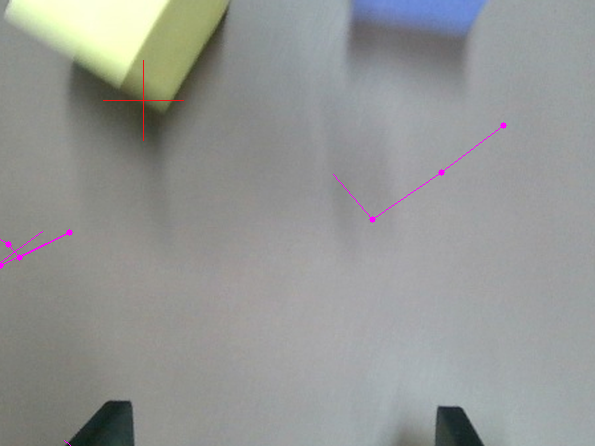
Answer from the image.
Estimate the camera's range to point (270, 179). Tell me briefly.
Maybe 0.276 metres.

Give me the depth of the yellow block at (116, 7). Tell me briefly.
It's roughly 0.220 metres from the lens.

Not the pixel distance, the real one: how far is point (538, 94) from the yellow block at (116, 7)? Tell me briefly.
The distance is about 0.209 metres.

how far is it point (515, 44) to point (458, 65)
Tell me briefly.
About 0.032 metres apart.

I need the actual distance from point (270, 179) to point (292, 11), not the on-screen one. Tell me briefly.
About 0.090 metres.

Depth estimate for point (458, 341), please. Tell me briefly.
Roughly 0.270 metres.

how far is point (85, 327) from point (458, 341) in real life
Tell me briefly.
It's about 0.202 metres.

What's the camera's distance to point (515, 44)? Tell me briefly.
I'd say 0.267 metres.

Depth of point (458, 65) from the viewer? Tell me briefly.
Point (458, 65) sits about 0.269 metres away.

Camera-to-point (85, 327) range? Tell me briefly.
About 0.283 metres from the camera.

